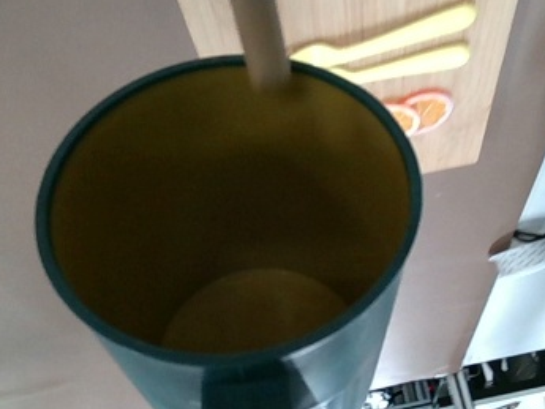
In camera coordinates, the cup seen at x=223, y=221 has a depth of 20 cm.
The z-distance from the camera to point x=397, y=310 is 106 cm.
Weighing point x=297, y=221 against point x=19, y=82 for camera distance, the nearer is point x=297, y=221.
